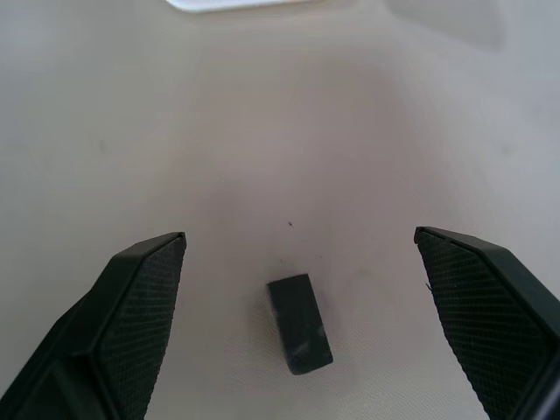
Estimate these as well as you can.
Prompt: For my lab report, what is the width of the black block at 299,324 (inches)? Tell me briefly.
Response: Something like 0.6 in.

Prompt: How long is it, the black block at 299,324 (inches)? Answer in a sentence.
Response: My estimate is 1.2 in.

